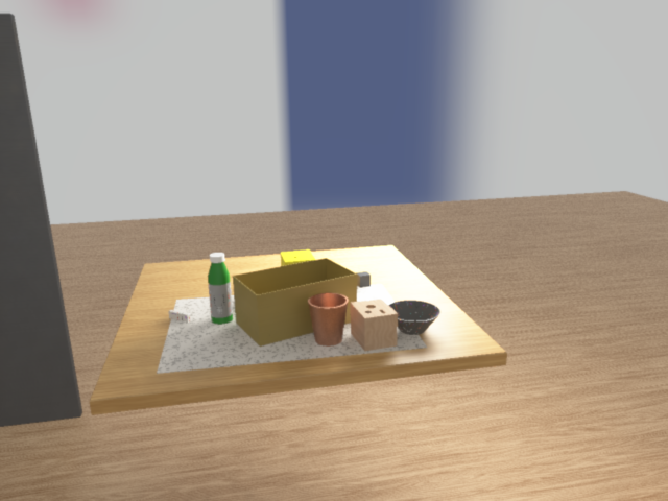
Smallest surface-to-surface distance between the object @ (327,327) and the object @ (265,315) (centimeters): 0.7 centimetres
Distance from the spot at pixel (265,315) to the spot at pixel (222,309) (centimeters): 14.5 centimetres
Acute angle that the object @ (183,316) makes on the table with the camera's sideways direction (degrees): 26 deg
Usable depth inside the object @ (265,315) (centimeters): 10.5 centimetres
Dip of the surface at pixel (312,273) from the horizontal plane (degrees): 90 deg
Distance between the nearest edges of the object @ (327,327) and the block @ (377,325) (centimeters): 1.4 centimetres
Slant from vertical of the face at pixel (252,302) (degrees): 0 deg
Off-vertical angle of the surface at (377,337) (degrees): 0 deg
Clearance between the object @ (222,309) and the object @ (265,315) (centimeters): 1.2 centimetres
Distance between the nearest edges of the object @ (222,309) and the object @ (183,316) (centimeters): 4.4 centimetres
